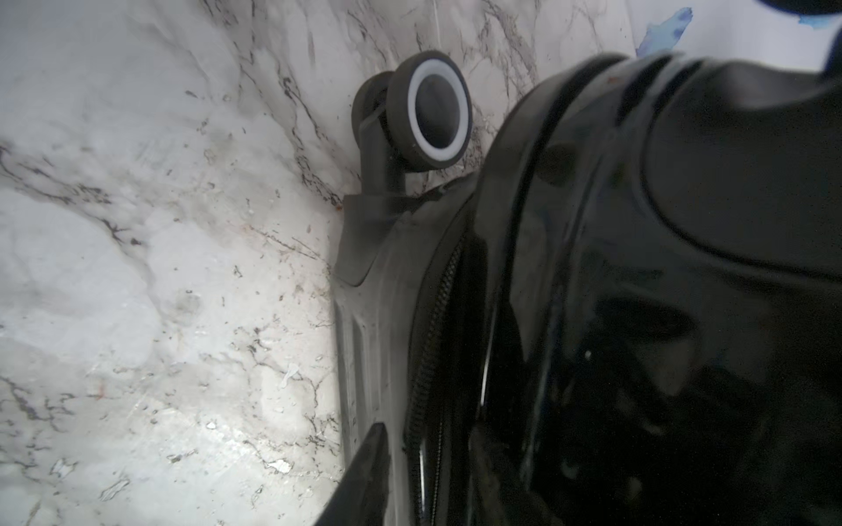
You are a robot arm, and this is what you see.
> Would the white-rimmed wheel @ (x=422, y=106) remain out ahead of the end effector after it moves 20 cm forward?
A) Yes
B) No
B
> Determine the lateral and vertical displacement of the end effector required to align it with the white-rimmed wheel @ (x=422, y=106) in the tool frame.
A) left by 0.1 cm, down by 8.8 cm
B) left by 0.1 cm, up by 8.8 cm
B
